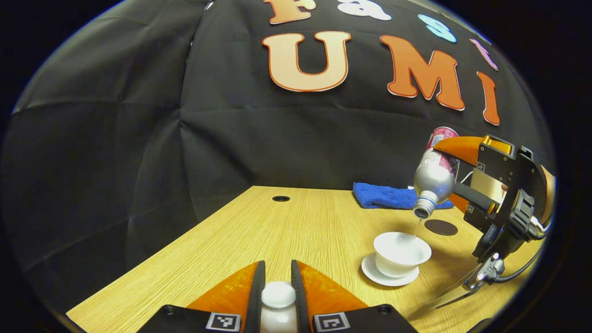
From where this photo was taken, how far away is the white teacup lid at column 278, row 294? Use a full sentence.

The range from the camera to the white teacup lid at column 278, row 294 is 8.4 cm.

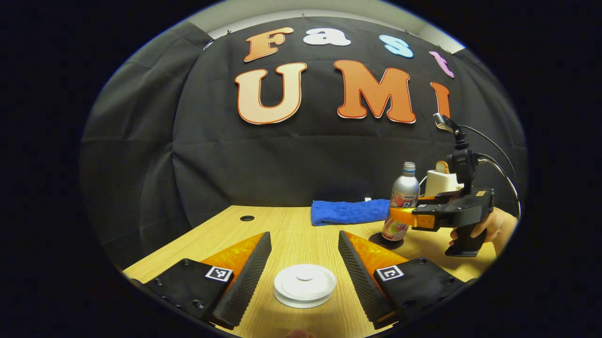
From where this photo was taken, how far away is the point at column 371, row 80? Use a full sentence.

The range from the camera to the point at column 371, row 80 is 44.4 cm.

